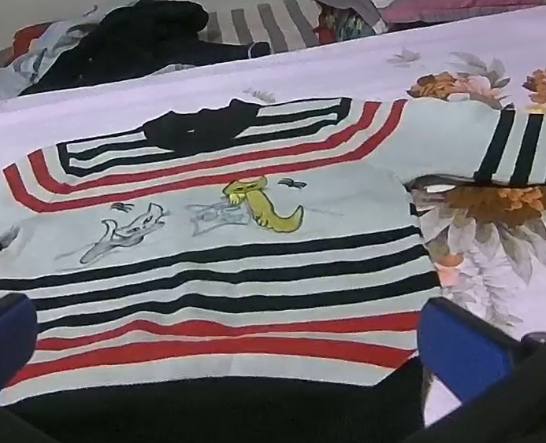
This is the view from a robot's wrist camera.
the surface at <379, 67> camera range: 0.85 m
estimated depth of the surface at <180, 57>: 1.59 m
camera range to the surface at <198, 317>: 0.48 m
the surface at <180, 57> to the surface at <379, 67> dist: 0.88 m
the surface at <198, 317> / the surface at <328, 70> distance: 0.51 m
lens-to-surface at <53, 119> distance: 0.87 m
